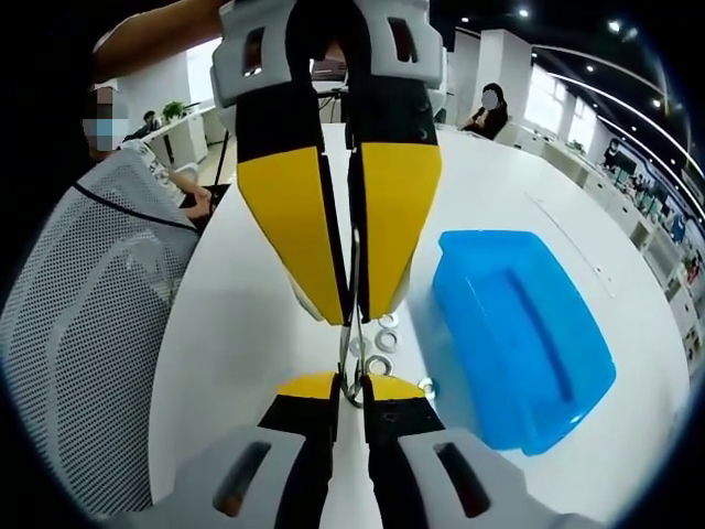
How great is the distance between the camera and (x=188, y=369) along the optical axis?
133 mm

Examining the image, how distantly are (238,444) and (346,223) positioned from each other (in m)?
0.24

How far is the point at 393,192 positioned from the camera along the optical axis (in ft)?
0.18

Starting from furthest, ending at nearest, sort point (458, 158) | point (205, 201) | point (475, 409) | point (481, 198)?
point (205, 201), point (458, 158), point (481, 198), point (475, 409)

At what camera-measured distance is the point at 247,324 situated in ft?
0.55

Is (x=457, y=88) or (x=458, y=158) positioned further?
(x=457, y=88)

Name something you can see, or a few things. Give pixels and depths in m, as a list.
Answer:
- blue container (519,330): 0.166 m

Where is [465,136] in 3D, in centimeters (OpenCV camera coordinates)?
(40.7, -49.2, 69.0)

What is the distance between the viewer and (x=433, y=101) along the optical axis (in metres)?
0.05

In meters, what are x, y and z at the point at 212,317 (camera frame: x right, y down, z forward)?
(-0.120, 0.041, 0.167)

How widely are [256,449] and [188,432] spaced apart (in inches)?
4.63

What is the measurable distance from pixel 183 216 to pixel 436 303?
0.30 m

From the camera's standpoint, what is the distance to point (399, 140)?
0.166 feet

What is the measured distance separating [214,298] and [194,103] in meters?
5.00

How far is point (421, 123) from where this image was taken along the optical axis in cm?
5.0

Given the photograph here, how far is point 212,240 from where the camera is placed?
0.24m

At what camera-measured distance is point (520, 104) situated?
105.62 inches

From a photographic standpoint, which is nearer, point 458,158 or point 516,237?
point 516,237
